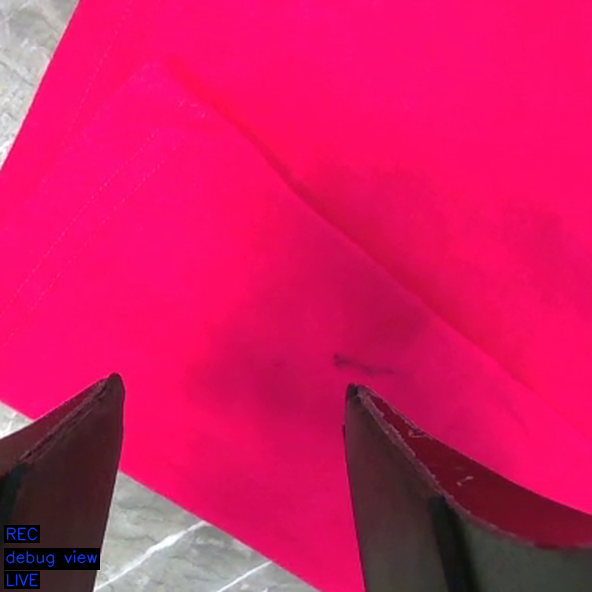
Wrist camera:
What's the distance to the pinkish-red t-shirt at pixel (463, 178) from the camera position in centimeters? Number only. 19
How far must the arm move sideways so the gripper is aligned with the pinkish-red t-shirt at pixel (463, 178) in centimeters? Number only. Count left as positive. -7
